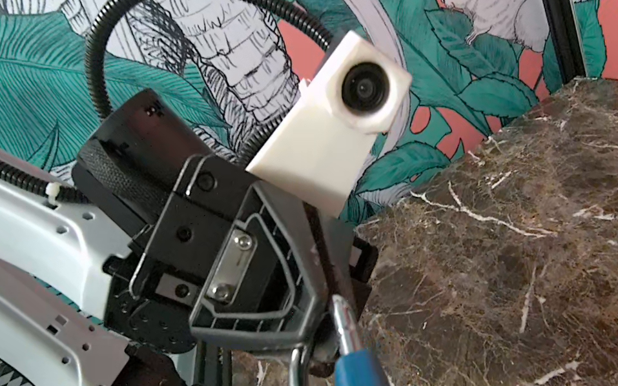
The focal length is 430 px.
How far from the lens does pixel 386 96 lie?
7.73 inches

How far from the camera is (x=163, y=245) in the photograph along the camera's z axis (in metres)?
0.197

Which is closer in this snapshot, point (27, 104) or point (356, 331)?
point (356, 331)

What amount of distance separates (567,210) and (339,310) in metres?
0.456

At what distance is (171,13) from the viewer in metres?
0.648

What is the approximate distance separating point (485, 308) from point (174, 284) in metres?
0.342

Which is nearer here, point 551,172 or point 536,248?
point 536,248

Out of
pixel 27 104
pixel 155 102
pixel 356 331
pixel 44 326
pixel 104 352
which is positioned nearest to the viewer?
pixel 356 331

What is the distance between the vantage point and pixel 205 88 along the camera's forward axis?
2.237ft

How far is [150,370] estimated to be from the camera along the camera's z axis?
1.418ft

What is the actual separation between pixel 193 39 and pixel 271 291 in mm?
554

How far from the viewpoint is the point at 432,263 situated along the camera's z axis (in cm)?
53.5

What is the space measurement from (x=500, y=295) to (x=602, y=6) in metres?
0.497

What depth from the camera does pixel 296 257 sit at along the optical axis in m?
0.144

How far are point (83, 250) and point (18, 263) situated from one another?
0.052m

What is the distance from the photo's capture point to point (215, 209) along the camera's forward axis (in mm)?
192

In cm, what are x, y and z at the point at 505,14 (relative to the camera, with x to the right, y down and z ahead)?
(33.5, -27.9, 72.2)

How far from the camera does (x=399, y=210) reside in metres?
0.685

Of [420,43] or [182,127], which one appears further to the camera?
[420,43]

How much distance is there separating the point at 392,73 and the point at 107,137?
0.152 metres

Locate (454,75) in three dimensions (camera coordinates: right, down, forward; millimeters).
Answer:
(253, -184, 734)

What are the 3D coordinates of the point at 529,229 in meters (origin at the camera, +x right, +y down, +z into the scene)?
(0.263, 0.041, 0.482)

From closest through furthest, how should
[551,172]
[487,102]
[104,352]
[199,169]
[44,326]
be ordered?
[199,169] < [44,326] < [104,352] < [551,172] < [487,102]
